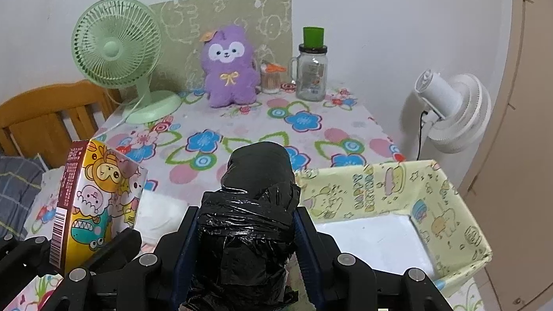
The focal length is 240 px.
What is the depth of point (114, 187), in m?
0.115
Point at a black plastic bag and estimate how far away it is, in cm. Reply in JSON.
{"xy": [244, 220], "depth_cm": 10.2}
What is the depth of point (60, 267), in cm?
8.0
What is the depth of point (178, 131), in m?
0.526
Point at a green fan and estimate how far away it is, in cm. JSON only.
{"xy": [115, 42], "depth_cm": 41.1}
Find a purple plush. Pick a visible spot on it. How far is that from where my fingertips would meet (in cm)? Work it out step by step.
Where the fingertips would meet: at (248, 218), depth ≈ 12.9 cm
Purple plush: at (231, 80), depth ≈ 57.2 cm
Ahead = object depth - fingertip depth = 57.2 - 12.9 = 44.3 cm
Right of the fingertips ≈ -3.6 cm
Down from the fingertips ≈ -21.0 cm
Distance = sqrt(ahead^2 + right^2 + down^2) = sqrt(44.3^2 + (-3.6)^2 + (-21.0)^2) = 49.2 cm
